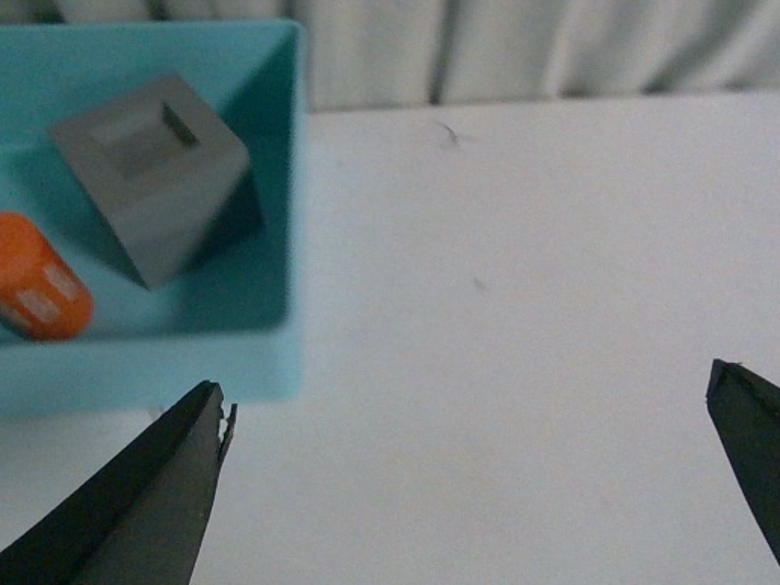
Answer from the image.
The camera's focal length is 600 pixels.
Query: one word, left or right: which side of the orange cylinder is the blue box @ x=203, y=312 on in the picture? Return JSON.
Result: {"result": "right"}
Query: gripper goes 37 centimetres forward, fingertips past the blue box @ x=203, y=312? Return JSON.
Result: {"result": true}
